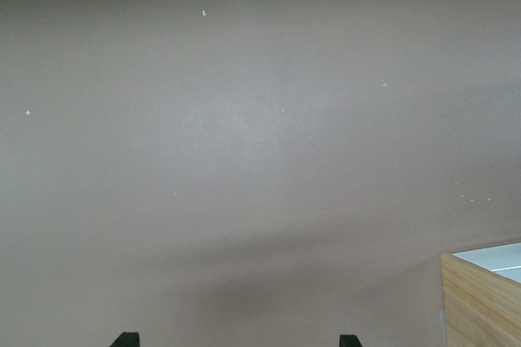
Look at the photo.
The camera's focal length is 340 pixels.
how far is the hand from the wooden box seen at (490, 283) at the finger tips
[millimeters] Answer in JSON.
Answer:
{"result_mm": 449}
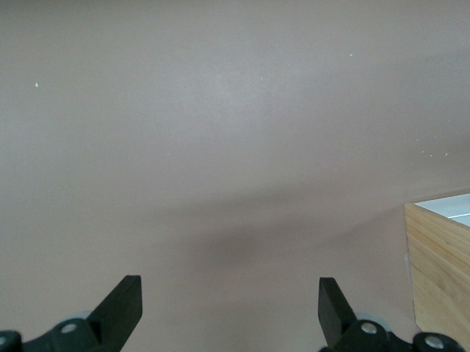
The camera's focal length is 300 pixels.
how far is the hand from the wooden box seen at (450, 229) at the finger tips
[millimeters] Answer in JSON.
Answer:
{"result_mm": 435}
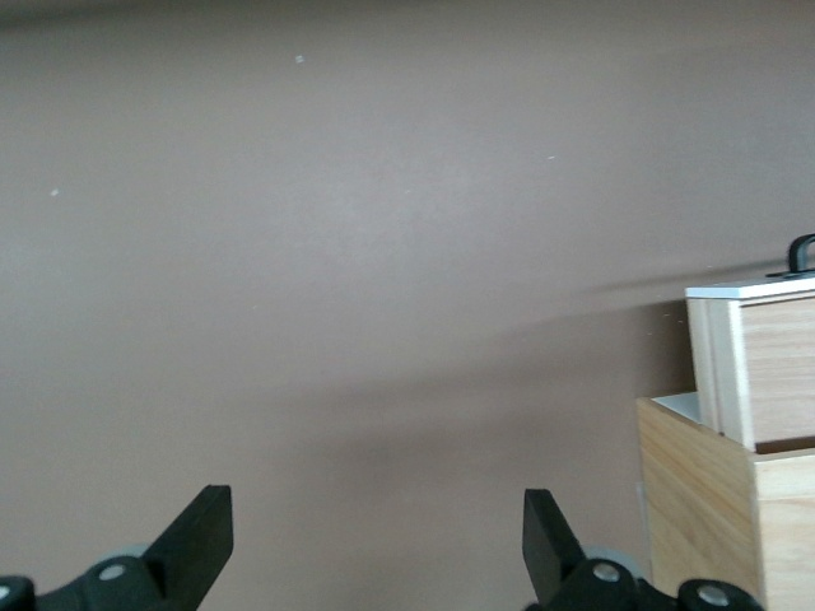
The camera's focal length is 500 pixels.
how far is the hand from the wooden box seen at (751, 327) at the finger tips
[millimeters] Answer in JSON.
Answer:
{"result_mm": 394}
